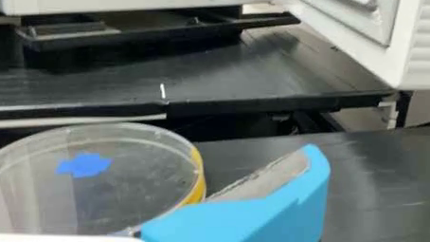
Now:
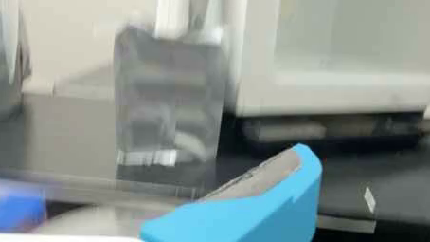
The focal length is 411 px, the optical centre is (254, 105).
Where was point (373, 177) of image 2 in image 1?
[175, 71]
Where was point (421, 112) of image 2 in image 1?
[235, 9]
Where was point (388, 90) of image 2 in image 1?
out of view
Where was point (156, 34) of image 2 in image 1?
out of view
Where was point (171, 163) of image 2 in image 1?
out of view
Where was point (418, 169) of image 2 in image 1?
[223, 59]
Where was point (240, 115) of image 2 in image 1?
[11, 18]
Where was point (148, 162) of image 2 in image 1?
out of view
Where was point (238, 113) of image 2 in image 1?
[7, 15]
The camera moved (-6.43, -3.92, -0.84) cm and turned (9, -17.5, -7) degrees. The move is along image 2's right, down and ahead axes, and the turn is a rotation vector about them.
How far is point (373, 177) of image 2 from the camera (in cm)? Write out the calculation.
Match in image 1: (175, 71)
Lens distortion: small
With the camera's turn undone = (175, 71) rotated by (-9, 17.5, 7) degrees = (302, 134)
Shift in x = 302 − 373 = -71 px
Pixels from centre = 302 − 254 = 48 px
Depth = (focal length × move right − pixels from centre × move ahead) / shift = (411 × (-6.43) − 48 × (-0.84)) / (-71) = (-2642.73 − (-40.32)) / (-71) = -2602.41 / (-71) = 36.7 cm
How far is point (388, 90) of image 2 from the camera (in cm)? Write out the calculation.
Match in image 1: out of view, so can't triangulate
Estimated depth ≈ 46.8 cm
